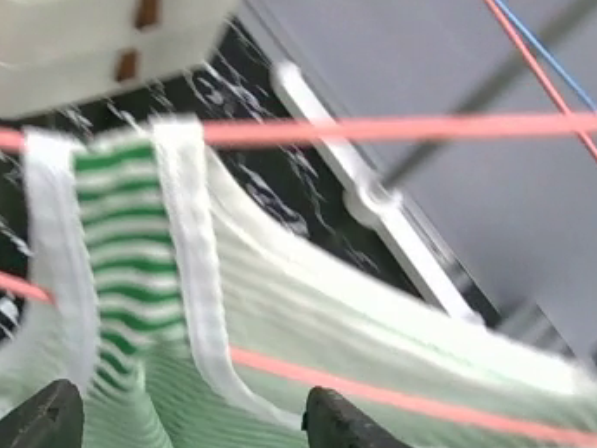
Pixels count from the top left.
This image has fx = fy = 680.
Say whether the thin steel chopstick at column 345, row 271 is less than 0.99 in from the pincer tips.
No thin steel chopstick visible.
